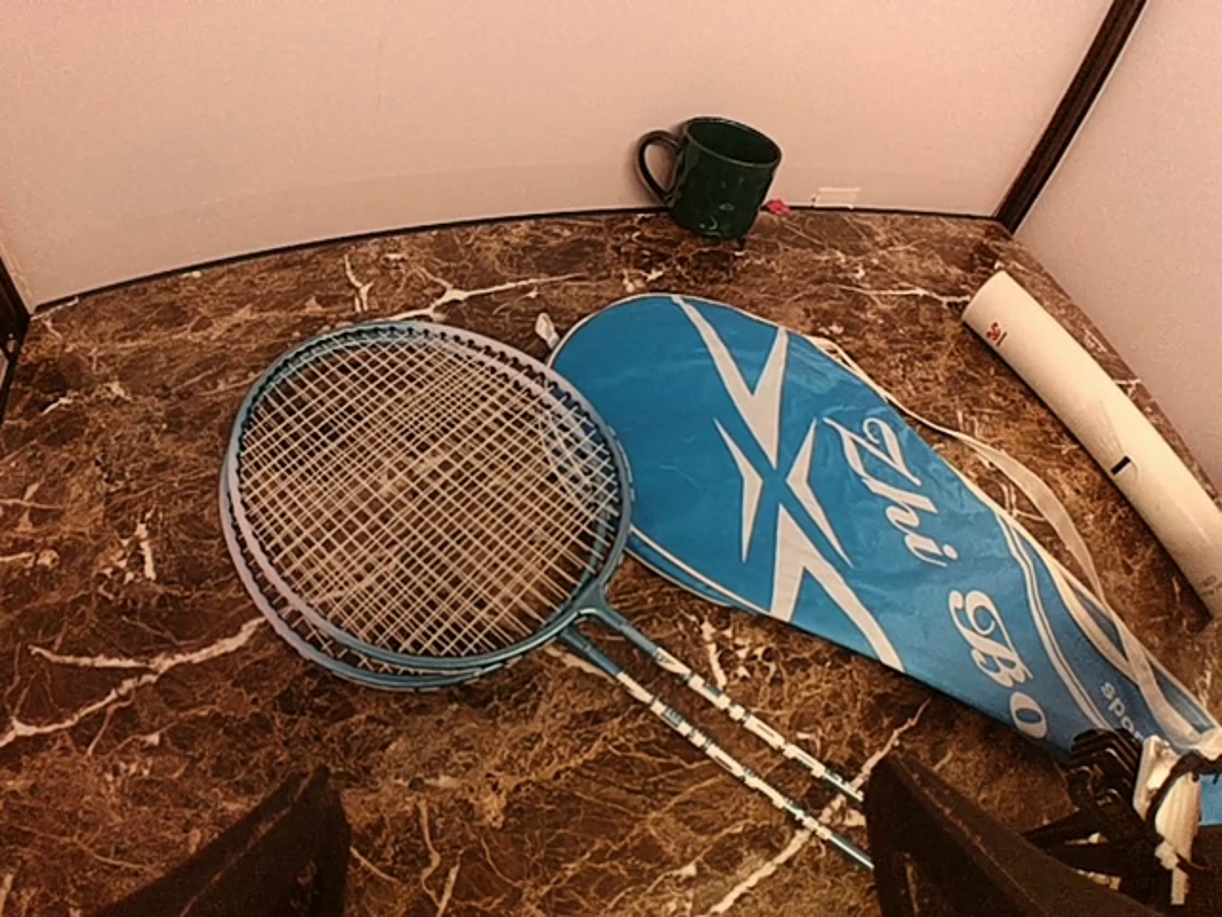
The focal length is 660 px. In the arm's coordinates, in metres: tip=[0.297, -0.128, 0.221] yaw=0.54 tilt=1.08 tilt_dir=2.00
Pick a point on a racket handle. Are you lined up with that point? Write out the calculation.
Racket handle: at (669, 715)
Spot straight below the gripper: (521, 860)
Error right in the image: about 0.069 m
Error up in the image: about 0.070 m
Image right, in the arm's axes = (cos(yaw), sin(yaw)) = (cos(0.54), sin(0.54)) = (0.858, 0.514)
Image up, in the arm's axes = (-sin(yaw), cos(yaw)) = (-0.514, 0.858)
Move = error right * image right + error up * image up = 0.069 * (0.858, 0.514) + 0.070 * (-0.514, 0.858) = (0.023, 0.096) m
New position = tip + move = (0.297, -0.128) + (0.023, 0.096) = (0.320, -0.032) m
Distance to move = sqrt(0.023^2 + 0.096^2) = 0.099 m
Lined up (within 0.02 m)? 0.099 >= 0.02, so no
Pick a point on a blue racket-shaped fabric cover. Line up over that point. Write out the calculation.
Blue racket-shaped fabric cover: at (795, 505)
Spot straight below the gripper: (521, 860)
Error right in the image: about 0.156 m
Error up in the image: about 0.198 m
Image right, in the arm's axes = (cos(yaw), sin(yaw)) = (cos(0.54), sin(0.54)) = (0.858, 0.514)
Image up, in the arm's axes = (-sin(yaw), cos(yaw)) = (-0.514, 0.858)
Move = error right * image right + error up * image up = 0.156 * (0.858, 0.514) + 0.198 * (-0.514, 0.858) = (0.032, 0.250) m
New position = tip + move = (0.297, -0.128) + (0.032, 0.250) = (0.329, 0.122) m
Distance to move = sqrt(0.032^2 + 0.250^2) = 0.252 m
Lined up before the move (within 0.02 m)? 0.252 >= 0.02, so no
